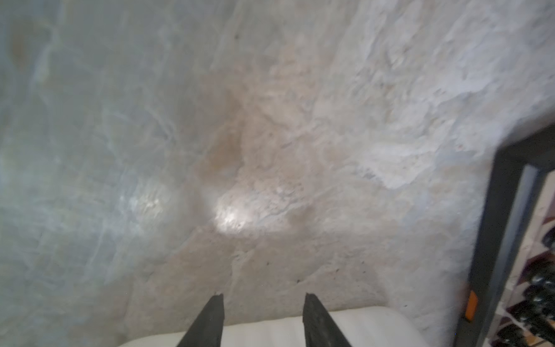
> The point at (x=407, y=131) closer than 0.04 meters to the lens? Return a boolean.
false
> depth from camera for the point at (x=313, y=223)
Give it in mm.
110 millimeters
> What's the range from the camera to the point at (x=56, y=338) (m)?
0.097 meters
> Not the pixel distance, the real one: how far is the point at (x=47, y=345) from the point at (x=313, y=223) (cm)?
15.1 centimeters
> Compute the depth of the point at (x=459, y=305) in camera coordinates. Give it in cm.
19.6 centimeters
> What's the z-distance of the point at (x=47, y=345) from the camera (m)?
0.097 meters
